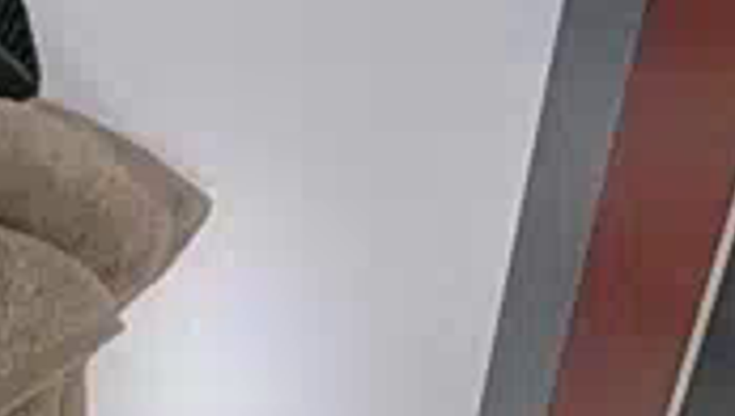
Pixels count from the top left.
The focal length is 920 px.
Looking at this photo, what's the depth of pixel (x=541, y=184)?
Approximately 206.0 centimeters.
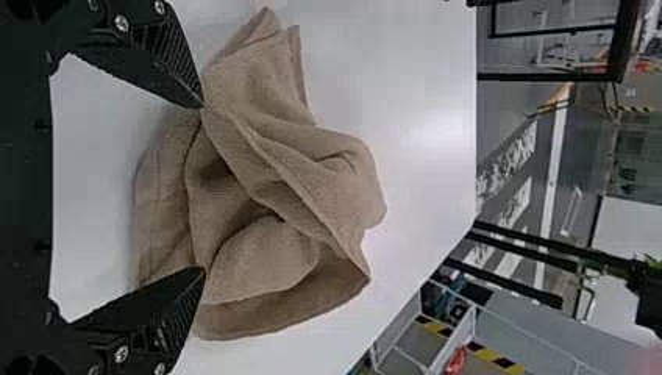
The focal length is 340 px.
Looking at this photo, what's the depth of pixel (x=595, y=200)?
Approximately 578.4 centimeters.
